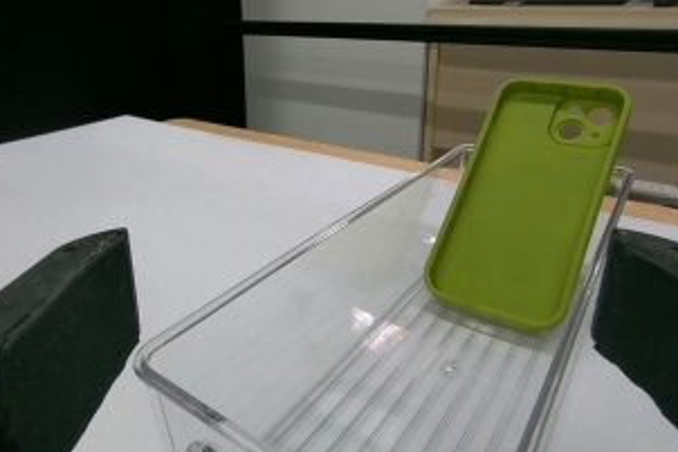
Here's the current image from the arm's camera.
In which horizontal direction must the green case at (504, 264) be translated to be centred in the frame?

left

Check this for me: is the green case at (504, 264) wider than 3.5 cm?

yes

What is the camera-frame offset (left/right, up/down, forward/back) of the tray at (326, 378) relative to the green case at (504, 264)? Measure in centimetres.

9.7 cm to the left, 4.8 cm down and 4.2 cm back

